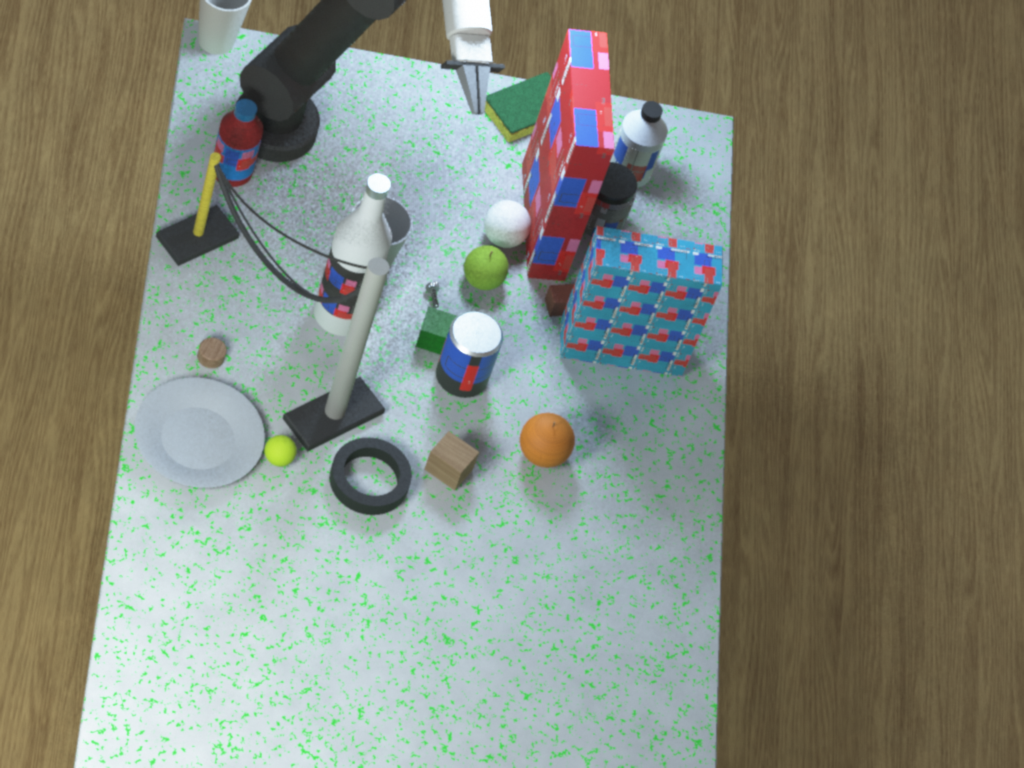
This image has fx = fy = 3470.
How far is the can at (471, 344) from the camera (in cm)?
496.3
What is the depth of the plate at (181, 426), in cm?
462.7
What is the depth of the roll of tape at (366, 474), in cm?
468.4
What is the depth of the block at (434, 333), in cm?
482.4
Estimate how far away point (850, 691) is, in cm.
540.9
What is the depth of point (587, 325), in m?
4.761
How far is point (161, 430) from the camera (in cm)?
462.0
